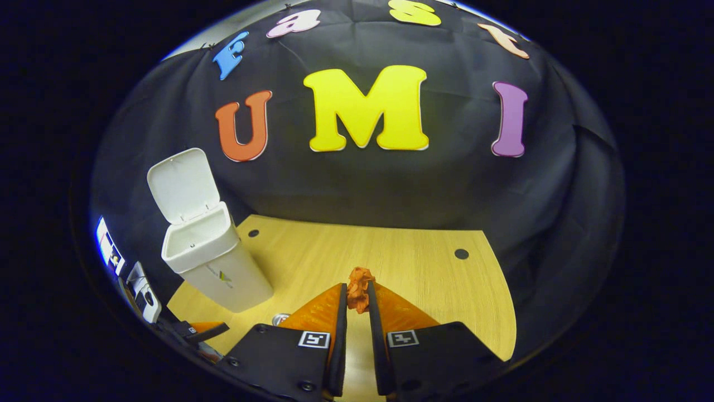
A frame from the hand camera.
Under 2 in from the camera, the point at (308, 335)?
No

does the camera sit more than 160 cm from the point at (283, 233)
No

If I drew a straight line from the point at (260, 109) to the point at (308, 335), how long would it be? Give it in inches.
The point at (260, 109) and the point at (308, 335) are 28.5 in apart.

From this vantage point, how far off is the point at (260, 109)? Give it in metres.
From where the picture was taken, the point at (260, 109) is about 0.491 m away.

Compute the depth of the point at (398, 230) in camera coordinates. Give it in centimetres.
The distance from the camera to the point at (398, 230) is 70.7 cm.

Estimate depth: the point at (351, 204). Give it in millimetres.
The depth of the point at (351, 204) is 666 mm.

